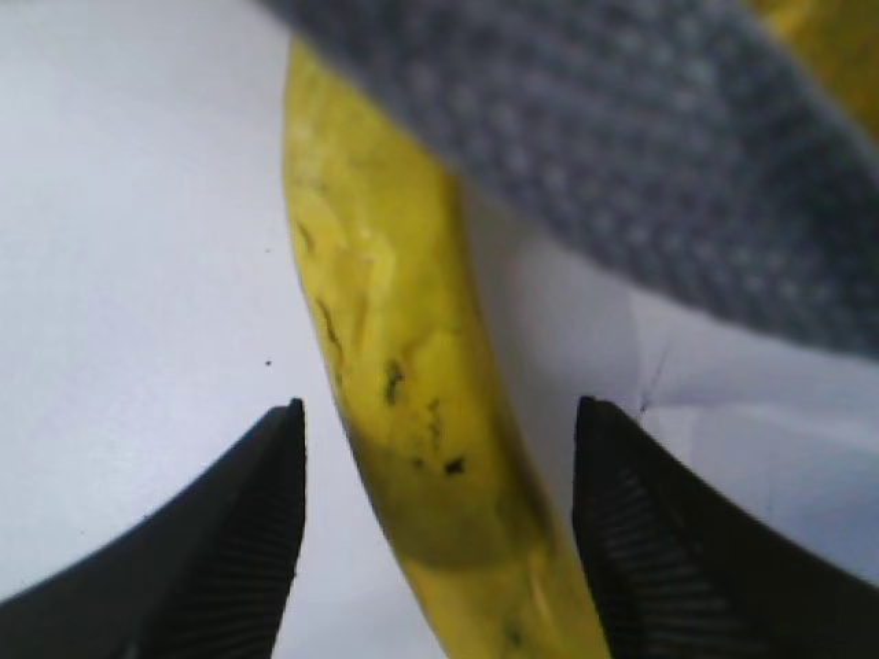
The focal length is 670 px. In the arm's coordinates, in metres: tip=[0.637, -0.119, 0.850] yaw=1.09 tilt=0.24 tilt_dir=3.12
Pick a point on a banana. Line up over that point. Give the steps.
Banana: pixel (412, 413)
Where the gripper would land: (436, 445)
Error right in the image ~ -0.004 m
Error up in the image ~ 0.009 m
Image right, in the arm's axes = (cos(yaw), sin(yaw)) = (cos(1.09), sin(1.09)) = (0.462, 0.887)
Image up, in the arm's axes = (-sin(yaw), cos(yaw)) = (-0.887, 0.462)
Move = error right * image right + error up * image up = -0.004 * (0.462, 0.887) + 0.009 * (-0.887, 0.462) = (-0.010, 0.001) m
Target = tip + move = (0.637, -0.119) + (-0.010, 0.001) = (0.627, -0.118) m
Length of the move = sqrt((-0.010)**2 + 0.001**2) = 0.010 m
Lined up already (within 0.02 m)? 0.010 < 0.02, so yes
